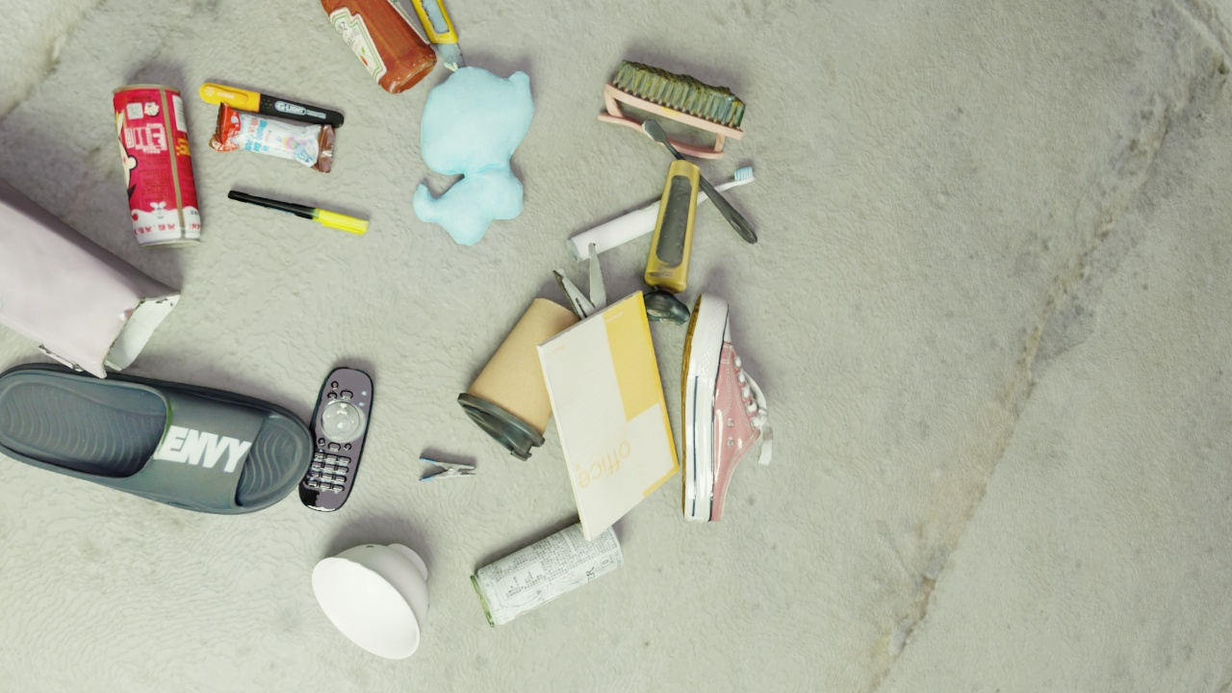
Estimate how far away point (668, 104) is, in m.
0.868
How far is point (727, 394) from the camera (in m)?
0.861
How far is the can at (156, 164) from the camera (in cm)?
75.9
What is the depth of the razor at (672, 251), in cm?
88.6
